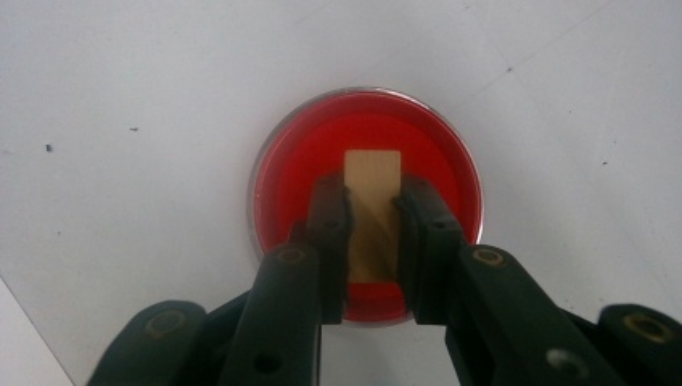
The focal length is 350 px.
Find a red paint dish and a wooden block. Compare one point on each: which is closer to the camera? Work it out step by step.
Red paint dish: pixel (356, 118), depth ≈ 11.9 cm
Wooden block: pixel (370, 164), depth ≈ 9.2 cm
Depths: 9.2 < 11.9
Closer: wooden block
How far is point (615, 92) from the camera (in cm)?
14.2
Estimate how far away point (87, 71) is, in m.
0.124
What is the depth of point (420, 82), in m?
0.135
